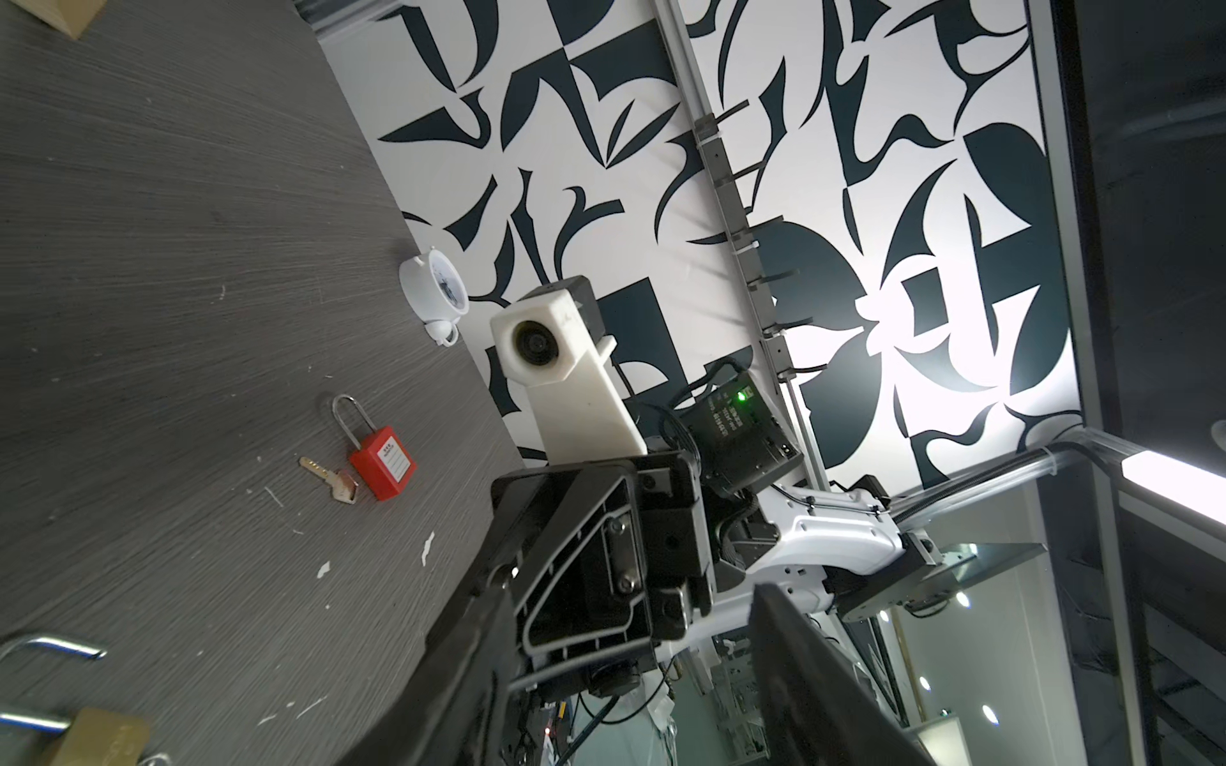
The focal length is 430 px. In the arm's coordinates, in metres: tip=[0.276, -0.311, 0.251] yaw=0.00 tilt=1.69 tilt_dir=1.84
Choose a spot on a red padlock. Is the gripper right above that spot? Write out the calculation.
Red padlock: pixel (385, 466)
Where the gripper would land: below the picture
Offset right in the picture ≈ -0.019 m
Offset up in the picture ≈ 0.254 m
Picture right, in the arm's axes = (cos(yaw), sin(yaw)) = (cos(0.00), sin(0.00)) = (1.000, 0.000)
Picture up, in the arm's axes = (-sin(yaw), cos(yaw)) = (0.000, 1.000)
Move = offset right * picture right + offset up * picture up = -0.019 * (1.000, 0.000) + 0.254 * (0.000, 1.000) = (-0.019, 0.254) m
Goal = tip + move = (0.276, -0.311) + (-0.019, 0.254) = (0.257, -0.057) m
Distance to move = sqrt((-0.019)^2 + 0.254^2) = 0.255 m
Lined up (within 0.02 m)? 0.255 >= 0.02, so no
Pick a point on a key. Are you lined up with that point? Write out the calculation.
Key: pixel (342, 485)
Where the gripper would land: below the picture
Offset right in the picture ≈ -0.024 m
Offset up in the picture ≈ 0.228 m
Picture right, in the arm's axes = (cos(yaw), sin(yaw)) = (cos(0.00), sin(0.00)) = (1.000, 0.000)
Picture up, in the arm's axes = (-sin(yaw), cos(yaw)) = (0.000, 1.000)
Move = offset right * picture right + offset up * picture up = -0.024 * (1.000, 0.000) + 0.228 * (0.000, 1.000) = (-0.024, 0.228) m
Goal = tip + move = (0.276, -0.311) + (-0.024, 0.228) = (0.252, -0.083) m
Distance to move = sqrt((-0.024)^2 + 0.228^2) = 0.229 m
Lined up (within 0.02 m)? 0.229 >= 0.02, so no
